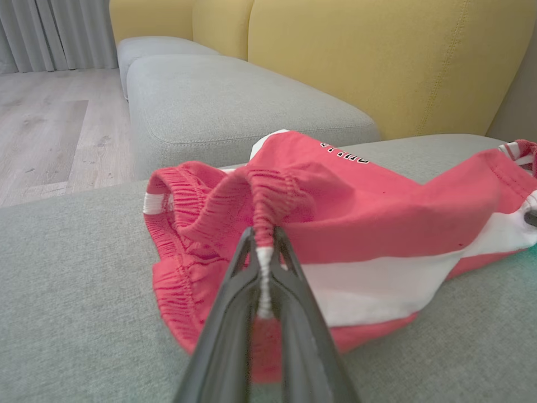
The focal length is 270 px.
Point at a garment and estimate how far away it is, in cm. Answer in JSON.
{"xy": [388, 234], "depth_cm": 14.3}
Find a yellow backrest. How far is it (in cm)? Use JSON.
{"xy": [415, 59], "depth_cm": 60.7}
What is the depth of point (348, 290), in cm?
13.2
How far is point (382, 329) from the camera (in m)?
0.130
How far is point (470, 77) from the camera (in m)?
0.591
